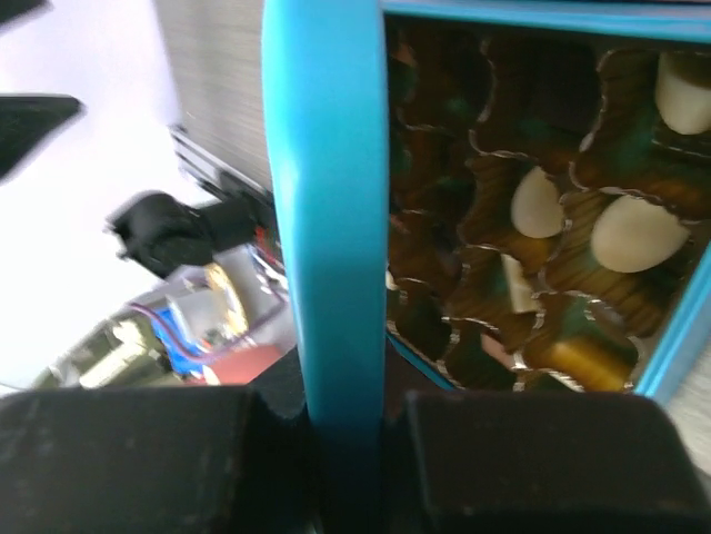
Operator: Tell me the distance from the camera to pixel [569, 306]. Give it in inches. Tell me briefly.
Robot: Somewhere near 7.9 inches.
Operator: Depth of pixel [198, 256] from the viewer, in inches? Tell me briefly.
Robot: Somewhere near 18.7 inches.
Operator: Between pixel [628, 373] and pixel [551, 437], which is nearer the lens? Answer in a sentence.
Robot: Pixel [551, 437] is closer.
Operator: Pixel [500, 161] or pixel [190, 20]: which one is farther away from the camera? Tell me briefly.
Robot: Pixel [190, 20].
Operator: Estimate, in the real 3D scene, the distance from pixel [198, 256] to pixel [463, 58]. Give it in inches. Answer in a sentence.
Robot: They're about 14.3 inches apart.
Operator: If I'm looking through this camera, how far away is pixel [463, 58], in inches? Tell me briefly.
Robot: 7.8 inches.
